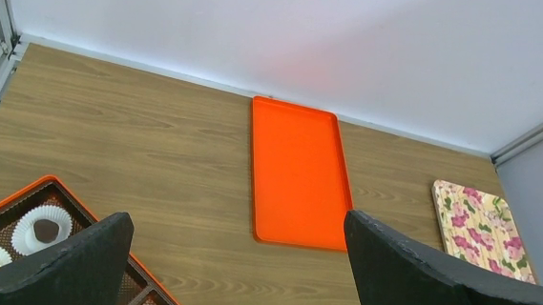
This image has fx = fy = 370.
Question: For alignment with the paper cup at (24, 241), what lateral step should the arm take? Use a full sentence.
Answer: Lining my fingers up with the paper cup at (24, 241) takes a sideways move of 28.5 cm left.

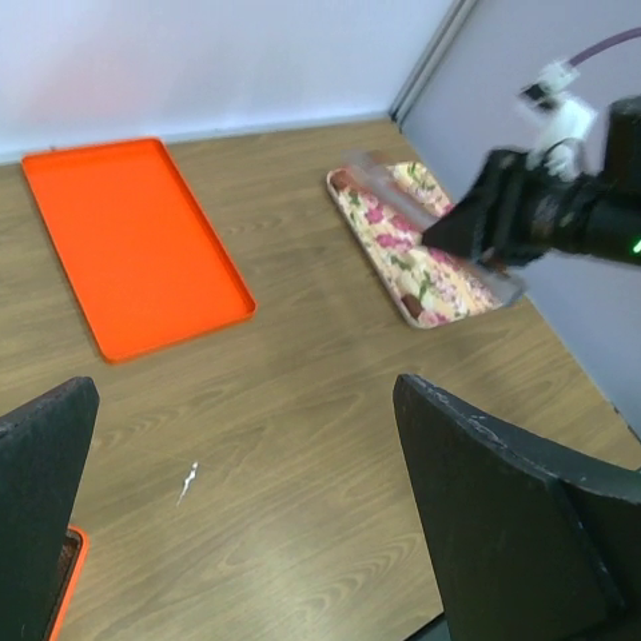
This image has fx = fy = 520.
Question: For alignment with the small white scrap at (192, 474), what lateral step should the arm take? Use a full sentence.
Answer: Lining my fingers up with the small white scrap at (192, 474) takes a sideways move of 5.6 cm left.

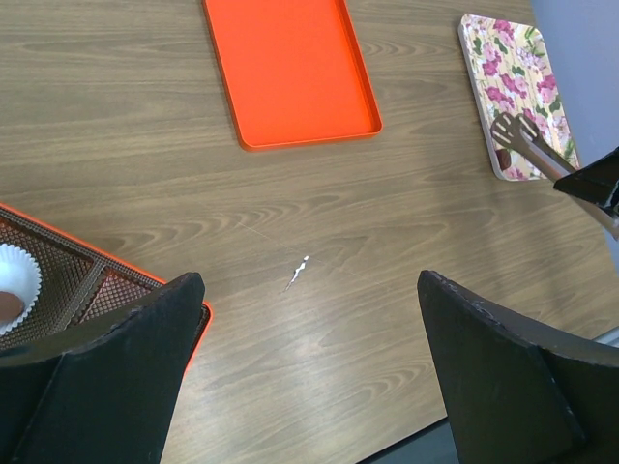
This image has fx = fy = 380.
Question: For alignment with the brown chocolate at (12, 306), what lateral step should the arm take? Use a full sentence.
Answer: Lining my fingers up with the brown chocolate at (12, 306) takes a sideways move of 24.5 cm left.

